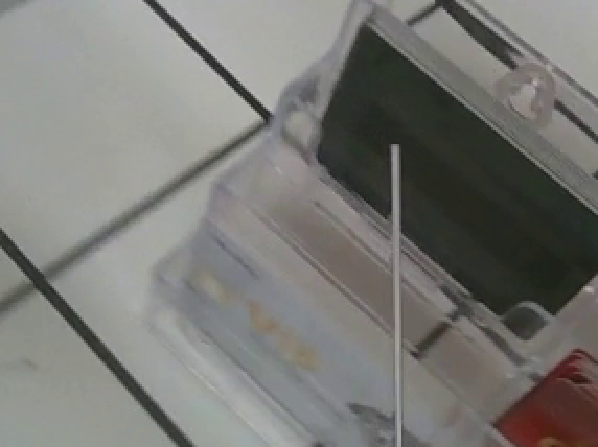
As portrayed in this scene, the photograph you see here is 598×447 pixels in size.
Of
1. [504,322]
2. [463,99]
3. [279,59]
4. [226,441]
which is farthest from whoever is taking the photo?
[279,59]

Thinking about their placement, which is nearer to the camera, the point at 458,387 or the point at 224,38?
the point at 458,387

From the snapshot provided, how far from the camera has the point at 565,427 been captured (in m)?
0.207

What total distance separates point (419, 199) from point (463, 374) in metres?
0.054

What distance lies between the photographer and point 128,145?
29.8cm

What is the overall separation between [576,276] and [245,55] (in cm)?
16.4

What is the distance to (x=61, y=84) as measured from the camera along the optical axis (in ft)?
1.004

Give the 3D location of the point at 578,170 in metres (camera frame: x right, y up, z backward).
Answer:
(0.070, 0.013, -0.201)

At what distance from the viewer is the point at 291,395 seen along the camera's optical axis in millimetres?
251

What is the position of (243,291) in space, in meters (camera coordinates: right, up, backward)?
(-0.015, -0.019, -0.237)

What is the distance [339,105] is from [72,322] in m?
0.111

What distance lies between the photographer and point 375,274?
0.794 ft

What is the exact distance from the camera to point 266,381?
257 millimetres

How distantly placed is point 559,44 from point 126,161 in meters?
0.188

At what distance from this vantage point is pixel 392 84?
216 millimetres

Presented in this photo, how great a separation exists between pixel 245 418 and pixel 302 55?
144 millimetres

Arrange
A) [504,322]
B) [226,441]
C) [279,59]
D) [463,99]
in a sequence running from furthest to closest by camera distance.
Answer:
1. [279,59]
2. [226,441]
3. [504,322]
4. [463,99]

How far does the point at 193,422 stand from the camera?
0.842 ft

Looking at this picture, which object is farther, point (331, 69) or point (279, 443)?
point (279, 443)

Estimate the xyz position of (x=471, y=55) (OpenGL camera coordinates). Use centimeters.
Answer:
(7.2, 7.0, -33.6)

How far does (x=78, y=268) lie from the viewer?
0.902 feet

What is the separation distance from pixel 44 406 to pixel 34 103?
0.357 ft
